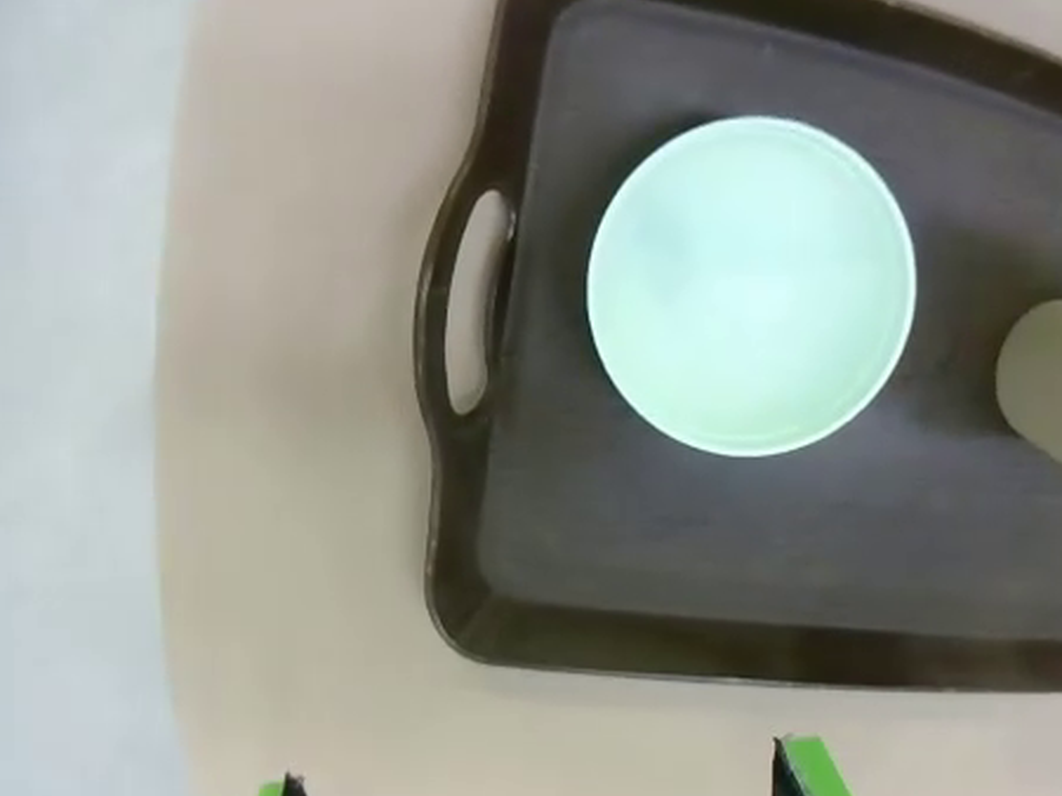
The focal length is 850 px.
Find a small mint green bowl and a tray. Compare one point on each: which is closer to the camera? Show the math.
Small mint green bowl: at (754, 283), depth: about 30.9 cm
Tray: at (914, 552), depth: about 37.8 cm
Comparison: 30.9 < 37.8
Closer: small mint green bowl
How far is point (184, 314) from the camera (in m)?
0.313
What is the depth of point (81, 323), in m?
1.056
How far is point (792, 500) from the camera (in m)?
0.363
